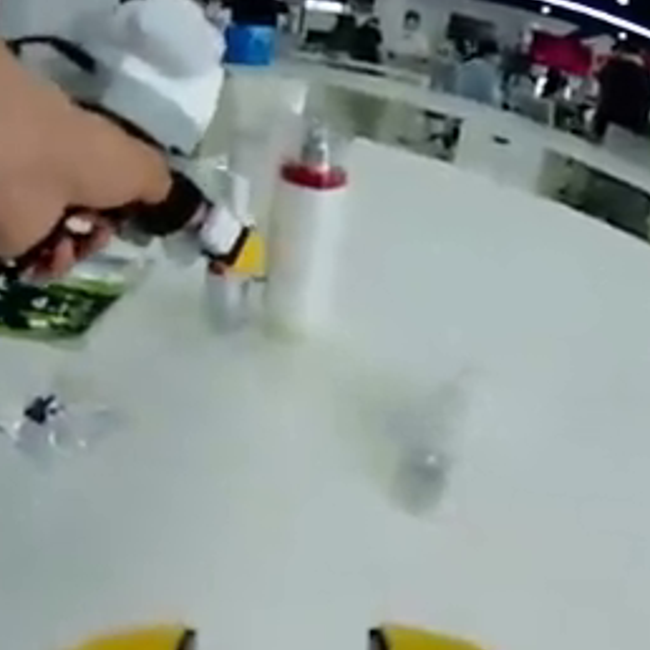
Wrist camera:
What's the range from the camera to the bottle @ (308,200)?
(A) 32.9 cm
(B) 58.5 cm
Answer: (A)
From this photo, how wide is the bottle @ (308,200)?
(A) 5.0 cm
(B) 2.9 cm
Answer: (A)
